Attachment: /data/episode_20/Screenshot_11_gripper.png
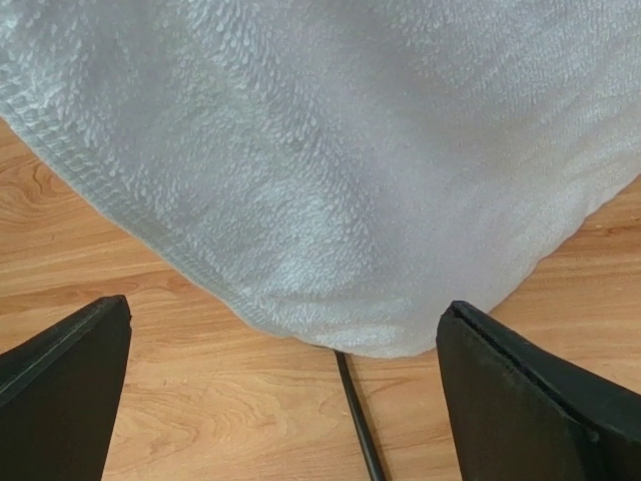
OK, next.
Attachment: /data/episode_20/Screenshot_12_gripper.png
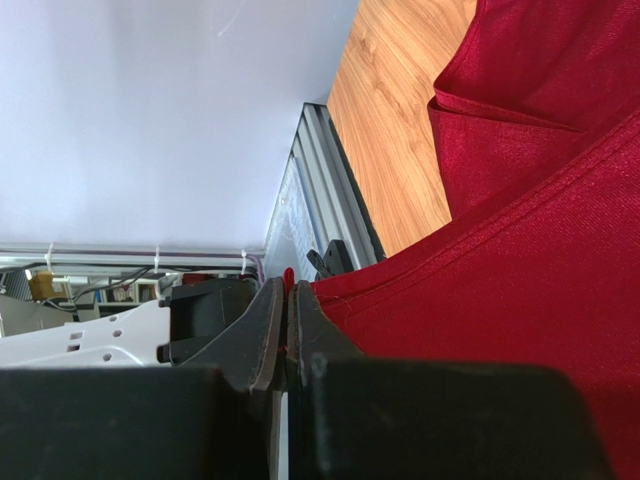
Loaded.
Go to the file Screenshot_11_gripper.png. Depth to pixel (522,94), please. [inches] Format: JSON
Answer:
{"answer_in": 7.9}
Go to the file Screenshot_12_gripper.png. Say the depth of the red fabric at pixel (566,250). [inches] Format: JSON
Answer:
{"answer_in": 7.1}
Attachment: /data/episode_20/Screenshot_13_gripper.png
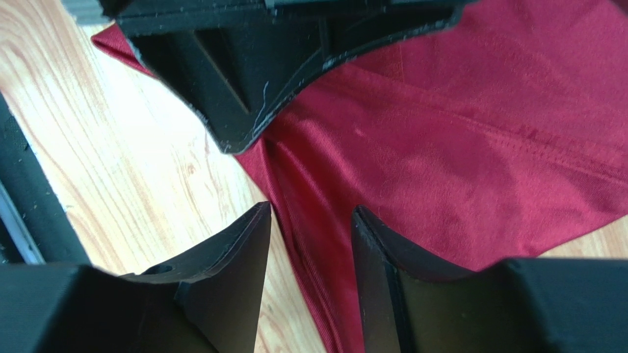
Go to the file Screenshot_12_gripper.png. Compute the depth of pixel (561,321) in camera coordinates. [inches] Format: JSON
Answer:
{"answer_in": 7.1}
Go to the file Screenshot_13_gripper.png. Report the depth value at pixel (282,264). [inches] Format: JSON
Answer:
{"answer_in": 7.1}
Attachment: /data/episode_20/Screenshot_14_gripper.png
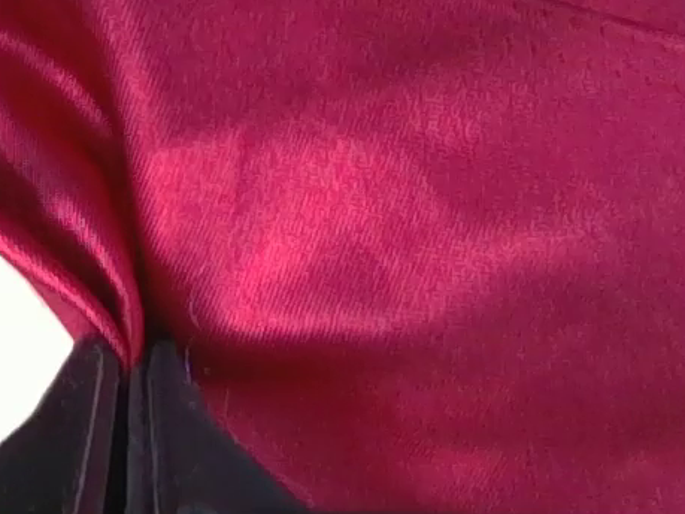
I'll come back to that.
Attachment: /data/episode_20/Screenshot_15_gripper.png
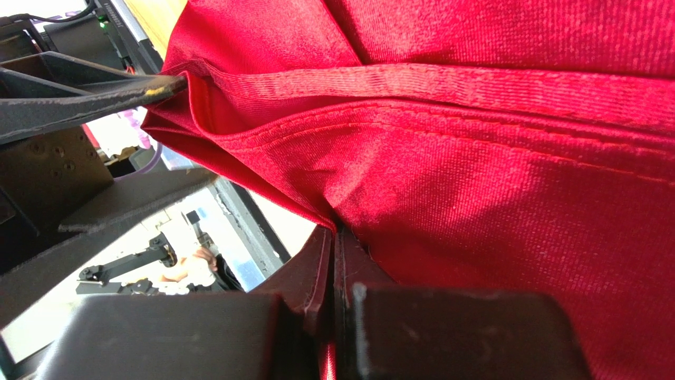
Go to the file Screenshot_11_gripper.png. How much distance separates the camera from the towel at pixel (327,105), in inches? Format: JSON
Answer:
{"answer_in": 5.2}
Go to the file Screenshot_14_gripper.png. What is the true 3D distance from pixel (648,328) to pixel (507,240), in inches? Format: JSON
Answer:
{"answer_in": 0.9}
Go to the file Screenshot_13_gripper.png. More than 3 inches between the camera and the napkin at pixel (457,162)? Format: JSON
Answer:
{"answer": true}
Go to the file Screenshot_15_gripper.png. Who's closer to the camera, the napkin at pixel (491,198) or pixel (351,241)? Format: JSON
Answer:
{"answer": "napkin at pixel (491,198)"}
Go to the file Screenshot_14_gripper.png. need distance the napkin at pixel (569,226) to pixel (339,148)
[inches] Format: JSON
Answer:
{"answer_in": 1.3}
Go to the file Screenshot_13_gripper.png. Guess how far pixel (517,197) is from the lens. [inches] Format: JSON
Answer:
{"answer_in": 7.2}
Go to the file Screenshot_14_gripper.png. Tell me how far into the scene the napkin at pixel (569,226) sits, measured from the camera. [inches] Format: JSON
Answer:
{"answer_in": 5.7}
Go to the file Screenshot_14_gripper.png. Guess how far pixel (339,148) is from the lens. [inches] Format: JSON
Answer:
{"answer_in": 5.6}
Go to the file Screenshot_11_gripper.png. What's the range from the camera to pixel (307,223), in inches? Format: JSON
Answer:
{"answer_in": 6.5}
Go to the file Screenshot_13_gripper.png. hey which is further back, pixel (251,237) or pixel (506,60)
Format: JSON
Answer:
{"answer": "pixel (506,60)"}
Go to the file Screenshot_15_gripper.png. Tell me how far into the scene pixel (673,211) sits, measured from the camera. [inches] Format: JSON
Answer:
{"answer_in": 2.2}
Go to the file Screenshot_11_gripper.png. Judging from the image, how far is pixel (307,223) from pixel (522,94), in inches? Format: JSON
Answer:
{"answer_in": 3.3}
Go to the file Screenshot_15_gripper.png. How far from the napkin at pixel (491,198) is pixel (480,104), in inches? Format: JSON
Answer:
{"answer_in": 0.8}
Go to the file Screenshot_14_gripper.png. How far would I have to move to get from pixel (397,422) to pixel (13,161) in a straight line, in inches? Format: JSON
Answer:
{"answer_in": 2.8}
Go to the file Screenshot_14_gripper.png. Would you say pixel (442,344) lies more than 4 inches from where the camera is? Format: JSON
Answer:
{"answer": true}
